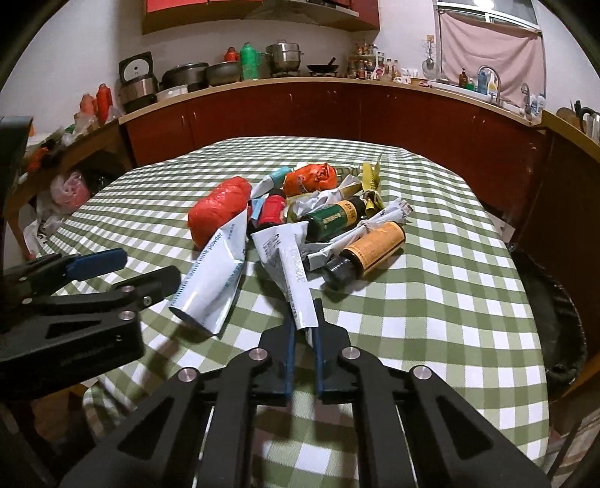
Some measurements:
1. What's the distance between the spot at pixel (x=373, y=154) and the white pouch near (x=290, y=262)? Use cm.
Somewhere around 39.1 cm.
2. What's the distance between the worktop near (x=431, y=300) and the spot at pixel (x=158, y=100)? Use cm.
Somewhere around 146.3 cm.
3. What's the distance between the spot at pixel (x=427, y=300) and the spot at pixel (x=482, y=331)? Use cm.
Somewhere around 4.9 cm.
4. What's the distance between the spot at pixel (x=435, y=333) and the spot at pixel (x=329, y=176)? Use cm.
Somewhere around 17.5 cm.
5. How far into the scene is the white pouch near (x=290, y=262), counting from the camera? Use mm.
Approximately 119 mm.
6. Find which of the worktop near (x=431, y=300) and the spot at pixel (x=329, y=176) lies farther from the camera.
The spot at pixel (x=329, y=176) is further.
